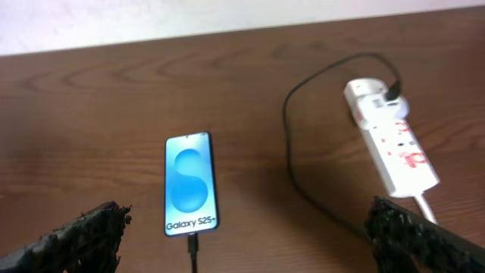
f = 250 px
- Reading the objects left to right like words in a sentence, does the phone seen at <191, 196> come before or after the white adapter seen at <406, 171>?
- before
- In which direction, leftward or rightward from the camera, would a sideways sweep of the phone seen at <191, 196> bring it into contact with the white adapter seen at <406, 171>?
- rightward
